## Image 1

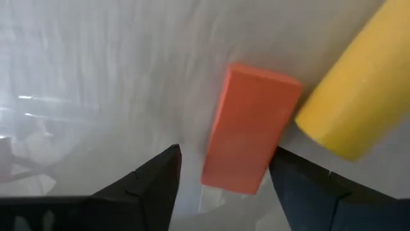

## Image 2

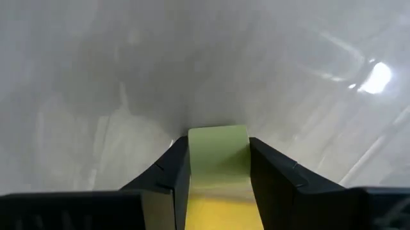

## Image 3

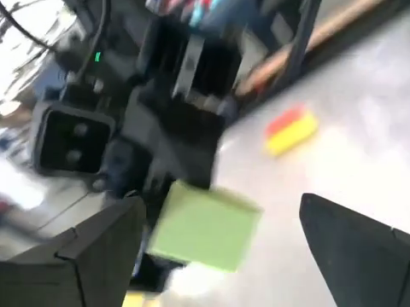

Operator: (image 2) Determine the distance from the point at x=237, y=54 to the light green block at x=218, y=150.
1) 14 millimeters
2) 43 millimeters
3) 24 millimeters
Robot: 2
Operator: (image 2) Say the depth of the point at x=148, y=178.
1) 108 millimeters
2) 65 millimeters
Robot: 2
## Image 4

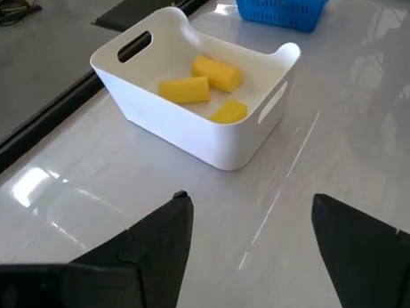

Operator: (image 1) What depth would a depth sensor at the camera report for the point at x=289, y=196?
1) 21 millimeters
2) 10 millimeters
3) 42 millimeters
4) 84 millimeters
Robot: 4
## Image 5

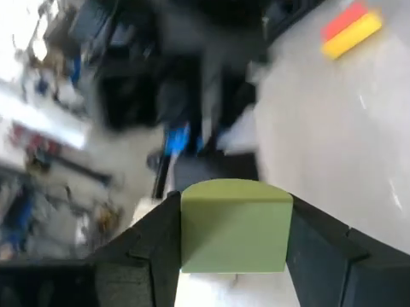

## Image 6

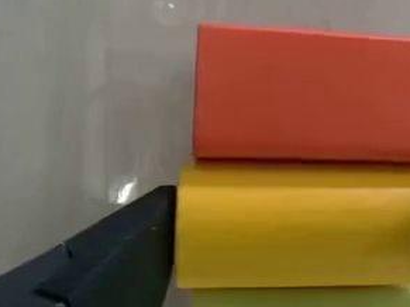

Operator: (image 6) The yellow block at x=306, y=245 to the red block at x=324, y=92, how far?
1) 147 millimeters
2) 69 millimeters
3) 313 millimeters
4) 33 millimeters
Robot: 4
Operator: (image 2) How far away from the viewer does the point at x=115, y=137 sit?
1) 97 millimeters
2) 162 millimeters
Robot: 1
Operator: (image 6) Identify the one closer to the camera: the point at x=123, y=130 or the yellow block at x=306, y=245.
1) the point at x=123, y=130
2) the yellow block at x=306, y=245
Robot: 2
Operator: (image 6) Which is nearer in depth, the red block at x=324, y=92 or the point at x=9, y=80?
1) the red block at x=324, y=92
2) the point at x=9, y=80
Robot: 1
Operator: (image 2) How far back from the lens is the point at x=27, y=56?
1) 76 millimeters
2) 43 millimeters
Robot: 1
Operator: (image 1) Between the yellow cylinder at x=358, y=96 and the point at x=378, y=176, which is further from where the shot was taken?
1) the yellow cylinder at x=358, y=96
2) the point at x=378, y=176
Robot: 2
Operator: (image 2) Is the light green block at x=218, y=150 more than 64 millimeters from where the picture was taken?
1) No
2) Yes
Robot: 2
